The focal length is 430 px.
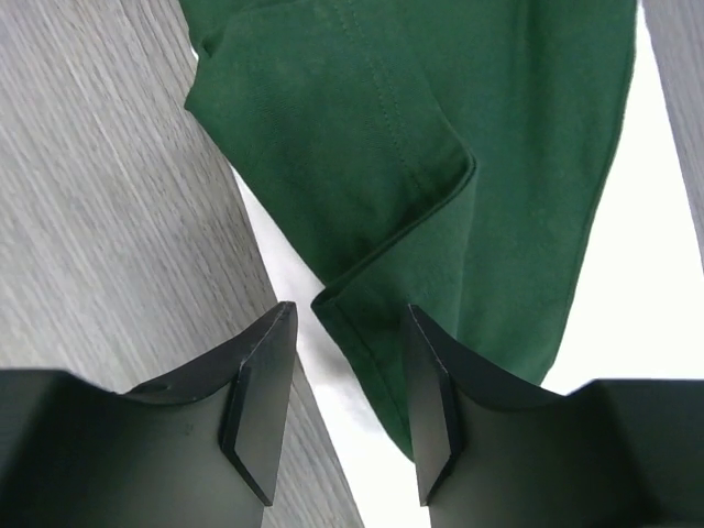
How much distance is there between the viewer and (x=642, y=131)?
0.238 meters

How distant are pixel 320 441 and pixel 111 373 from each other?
8.9cm

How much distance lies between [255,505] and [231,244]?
10.6 centimetres

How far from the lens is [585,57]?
0.648 ft

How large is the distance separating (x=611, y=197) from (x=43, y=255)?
0.876ft

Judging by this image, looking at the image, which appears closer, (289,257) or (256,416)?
(256,416)

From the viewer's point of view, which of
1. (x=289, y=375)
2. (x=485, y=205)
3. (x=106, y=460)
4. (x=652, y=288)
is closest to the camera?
(x=106, y=460)

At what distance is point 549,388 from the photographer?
0.223 meters

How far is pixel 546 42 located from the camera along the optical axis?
19.8 cm

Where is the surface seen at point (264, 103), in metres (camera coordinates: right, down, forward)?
(-0.032, -0.057, 0.154)

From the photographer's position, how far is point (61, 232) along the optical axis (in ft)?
0.514

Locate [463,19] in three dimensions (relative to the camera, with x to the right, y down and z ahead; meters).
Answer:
(0.050, -0.111, 0.194)

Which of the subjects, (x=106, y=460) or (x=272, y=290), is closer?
(x=106, y=460)

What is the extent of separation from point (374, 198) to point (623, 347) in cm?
17.3

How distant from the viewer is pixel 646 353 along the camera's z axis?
244 mm

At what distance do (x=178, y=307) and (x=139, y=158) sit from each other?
59 mm

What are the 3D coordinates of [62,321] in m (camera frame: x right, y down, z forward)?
(-0.108, 0.021, 0.157)

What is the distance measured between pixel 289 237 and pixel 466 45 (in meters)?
0.120

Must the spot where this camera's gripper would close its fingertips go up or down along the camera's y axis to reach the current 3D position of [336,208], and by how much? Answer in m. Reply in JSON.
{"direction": "up", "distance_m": 0.039}

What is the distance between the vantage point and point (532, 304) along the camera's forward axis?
0.200 meters

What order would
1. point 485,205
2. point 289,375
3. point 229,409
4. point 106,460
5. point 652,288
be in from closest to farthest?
point 106,460, point 229,409, point 289,375, point 485,205, point 652,288

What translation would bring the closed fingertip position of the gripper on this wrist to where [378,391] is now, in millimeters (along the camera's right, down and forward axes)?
(13, 31, 16)

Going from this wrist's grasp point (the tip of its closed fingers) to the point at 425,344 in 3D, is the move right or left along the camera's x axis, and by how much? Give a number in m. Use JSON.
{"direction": "right", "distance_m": 0.020}

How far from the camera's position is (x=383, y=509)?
19.8 centimetres

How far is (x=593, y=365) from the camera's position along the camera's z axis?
232mm

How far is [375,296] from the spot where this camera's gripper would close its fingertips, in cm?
1.6

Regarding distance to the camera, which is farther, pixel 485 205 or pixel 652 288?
pixel 652 288
